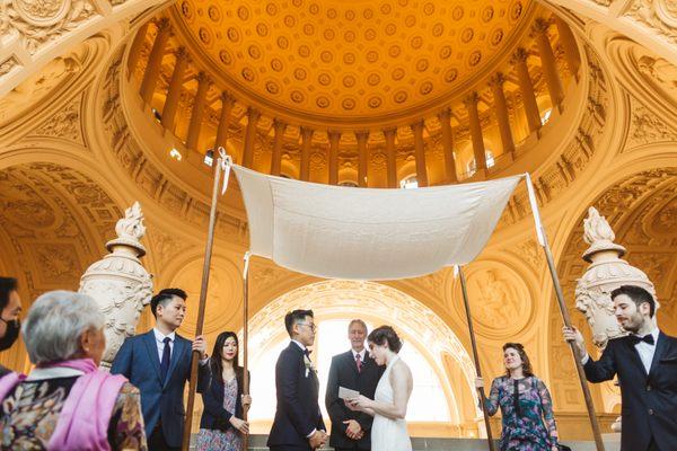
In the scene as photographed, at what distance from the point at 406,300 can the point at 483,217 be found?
997 centimetres

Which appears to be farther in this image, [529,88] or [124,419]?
[529,88]

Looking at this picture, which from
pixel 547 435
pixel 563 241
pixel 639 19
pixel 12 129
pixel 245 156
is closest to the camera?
pixel 547 435

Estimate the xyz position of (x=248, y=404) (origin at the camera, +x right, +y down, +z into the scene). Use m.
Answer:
(-0.93, 1.85, 5.21)

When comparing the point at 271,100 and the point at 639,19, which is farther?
the point at 271,100

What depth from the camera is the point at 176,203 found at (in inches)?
536

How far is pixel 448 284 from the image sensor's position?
50.0ft

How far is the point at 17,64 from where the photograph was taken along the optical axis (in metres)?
6.27

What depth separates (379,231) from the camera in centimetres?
622

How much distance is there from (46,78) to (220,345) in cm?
601

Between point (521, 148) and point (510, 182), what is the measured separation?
895cm

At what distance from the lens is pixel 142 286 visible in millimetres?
5609

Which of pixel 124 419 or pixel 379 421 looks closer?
pixel 124 419

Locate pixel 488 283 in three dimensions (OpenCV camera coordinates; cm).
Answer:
(433, 168, 1462)

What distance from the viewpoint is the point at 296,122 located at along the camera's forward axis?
18.5 metres

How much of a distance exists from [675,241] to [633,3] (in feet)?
26.3

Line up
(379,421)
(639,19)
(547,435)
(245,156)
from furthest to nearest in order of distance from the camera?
(245,156), (639,19), (547,435), (379,421)

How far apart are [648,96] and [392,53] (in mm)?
10902

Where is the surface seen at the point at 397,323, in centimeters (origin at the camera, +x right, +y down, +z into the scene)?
(220, 362, 1870)

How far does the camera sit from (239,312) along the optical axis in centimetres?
1480

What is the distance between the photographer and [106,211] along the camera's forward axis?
12086 millimetres

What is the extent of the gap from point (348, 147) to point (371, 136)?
100 cm

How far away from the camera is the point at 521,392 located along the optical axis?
496 cm
